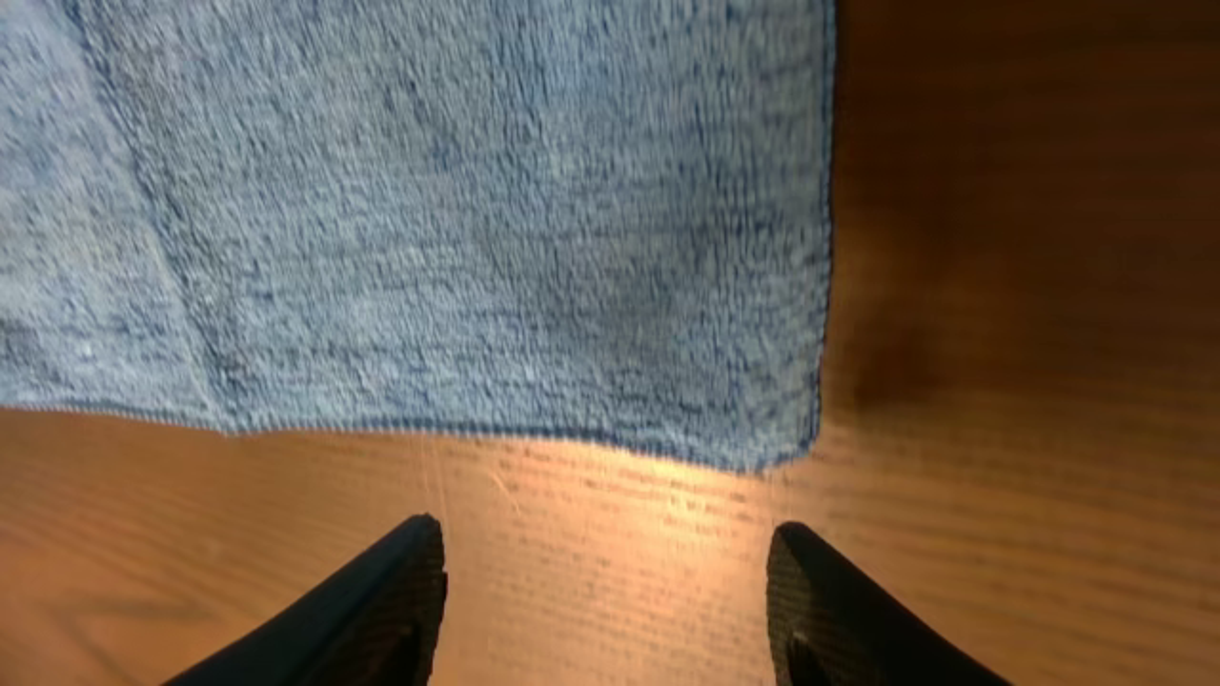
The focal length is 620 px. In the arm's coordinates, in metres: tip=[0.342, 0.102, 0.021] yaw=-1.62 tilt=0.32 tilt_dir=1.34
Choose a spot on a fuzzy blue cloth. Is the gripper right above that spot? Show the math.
Fuzzy blue cloth: at (429, 216)
Where the gripper would land: (657, 454)
Error right in the picture: about -0.048 m
Error up in the picture: about 0.045 m
Picture right, in the arm's axes = (cos(yaw), sin(yaw)) = (cos(-1.62), sin(-1.62)) = (-0.049, -0.999)
Picture up, in the arm's axes = (-sin(yaw), cos(yaw)) = (0.999, -0.049)
Move = error right * picture right + error up * picture up = -0.048 * (-0.049, -0.999) + 0.045 * (0.999, -0.049) = (0.047, 0.046) m
Goal = tip + move = (0.342, 0.102) + (0.047, 0.046) = (0.389, 0.148) m
Length of the move = sqrt(0.047^2 + 0.046^2) = 0.066 m
Lined up (within 0.02 m)? 0.066 >= 0.02, so no
